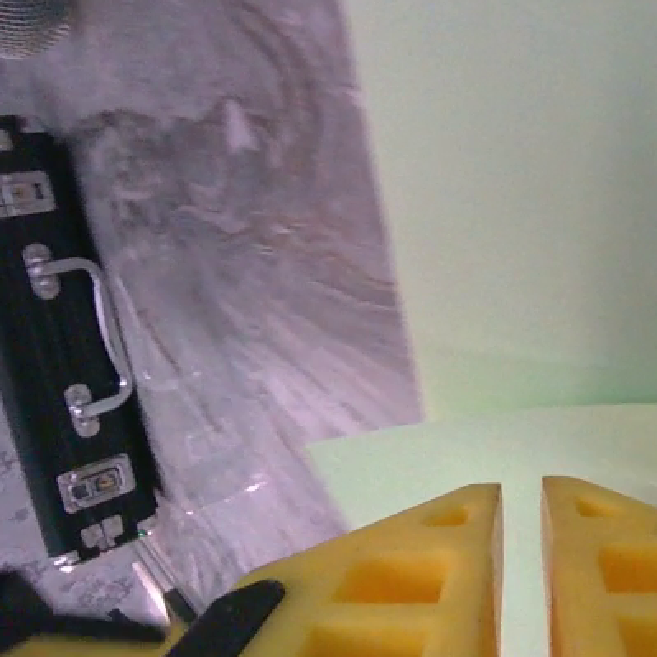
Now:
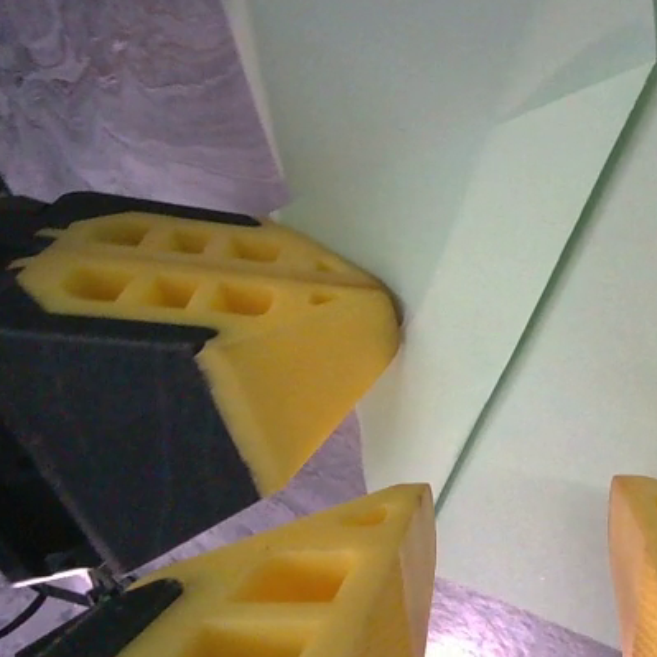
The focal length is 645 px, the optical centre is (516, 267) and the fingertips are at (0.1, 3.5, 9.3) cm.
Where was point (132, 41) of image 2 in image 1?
[297, 233]
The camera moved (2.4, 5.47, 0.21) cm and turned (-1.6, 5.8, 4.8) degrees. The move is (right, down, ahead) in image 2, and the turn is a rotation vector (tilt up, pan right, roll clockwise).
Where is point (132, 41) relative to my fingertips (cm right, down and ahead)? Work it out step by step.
In image 1: (297, 233)
Lens distortion: small
Corrected for the turn = (297, 233) rotated by (1.6, -5.8, -4.8) degrees = (218, 235)
Parallax in y = 235 − 41 = 194 px
Pixels from centre = 235 − 267 = -32 px
Depth = (focal length × move down − pixels from centre × move ahead) / parallax = (645 × 5.47 − (-32) × 0.21) / 194 = (3528.15 − (-6.72)) / 194 = 3534.87 / 194 = 18.2 cm
Right of the camera ≈ -11.0 cm
Down from the camera ≈ -6.4 cm
From the fingertips = (right, down, depth) − fingertips = (-11.0, -6.4, 18.2) − (0.1, 3.5, 9.3) = (-11.1, -9.9, 8.9) cm
Between the fingers? no
